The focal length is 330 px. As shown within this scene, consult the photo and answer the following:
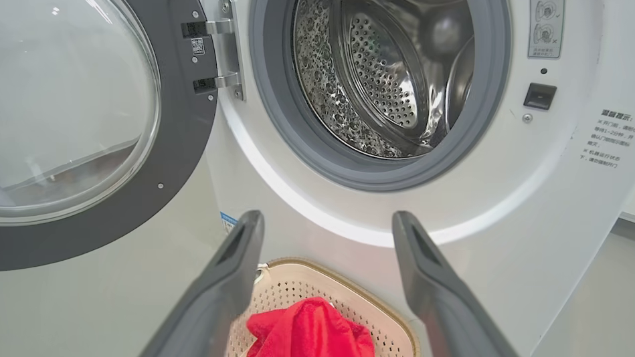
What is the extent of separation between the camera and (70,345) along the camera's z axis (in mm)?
559

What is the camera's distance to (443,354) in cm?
6.9

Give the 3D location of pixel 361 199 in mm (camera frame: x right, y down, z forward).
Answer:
(62, 30, 469)

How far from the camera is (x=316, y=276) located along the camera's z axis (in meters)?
0.545

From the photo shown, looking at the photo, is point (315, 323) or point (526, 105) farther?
point (315, 323)

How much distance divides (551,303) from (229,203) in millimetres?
528

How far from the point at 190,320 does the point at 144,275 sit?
30.49 inches

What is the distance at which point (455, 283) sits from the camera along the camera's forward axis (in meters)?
0.081

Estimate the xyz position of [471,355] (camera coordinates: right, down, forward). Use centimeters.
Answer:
(3.1, 3.6, 6.2)

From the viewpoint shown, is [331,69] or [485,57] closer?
[485,57]

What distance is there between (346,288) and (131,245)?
600mm

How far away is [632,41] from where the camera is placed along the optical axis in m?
0.244

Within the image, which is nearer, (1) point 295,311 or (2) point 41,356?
(1) point 295,311

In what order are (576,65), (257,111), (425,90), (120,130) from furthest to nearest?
(425,90) > (257,111) > (120,130) > (576,65)

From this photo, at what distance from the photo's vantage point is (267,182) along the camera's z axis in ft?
1.779

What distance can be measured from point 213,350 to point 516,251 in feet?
1.229

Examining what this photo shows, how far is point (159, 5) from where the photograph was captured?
16.37 inches

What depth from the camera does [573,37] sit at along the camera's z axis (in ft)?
0.899

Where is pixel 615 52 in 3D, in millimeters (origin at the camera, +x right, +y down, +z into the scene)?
(225, -96, 251)

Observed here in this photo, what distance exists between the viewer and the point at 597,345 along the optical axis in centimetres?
56.6

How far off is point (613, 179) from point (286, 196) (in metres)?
0.403

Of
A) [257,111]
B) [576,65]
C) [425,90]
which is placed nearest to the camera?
[576,65]

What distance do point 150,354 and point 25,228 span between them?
1.462ft
